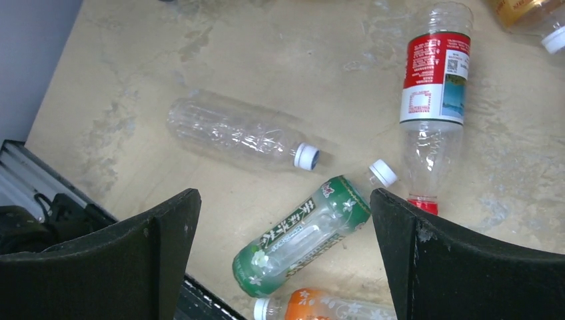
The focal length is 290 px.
After flipping this image so top swaps with bottom, is the label at column 438, row 50 on the right or left?
right
If this photo were mirrored by mistake, on which side of the orange bottle at column 310, row 305 would the label at column 438, row 50 appear, left or right?
left
Starting a slow upward pan at the bottom of the picture, which would a viewer see before the other: the label at column 438, row 50 or the orange bottle at column 310, row 305?
the orange bottle
